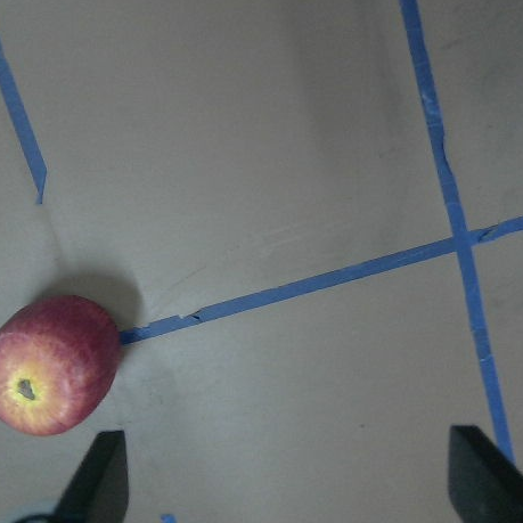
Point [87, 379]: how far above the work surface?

It's 6.0 centimetres up.

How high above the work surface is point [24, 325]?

Its height is 5.4 centimetres.

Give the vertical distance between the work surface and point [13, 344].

It's 6.1 centimetres up.

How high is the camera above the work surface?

It's 33.0 centimetres up.

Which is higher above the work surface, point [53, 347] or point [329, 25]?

Point [53, 347] is higher.

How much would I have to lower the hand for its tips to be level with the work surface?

I'd estimate 18.7 centimetres.

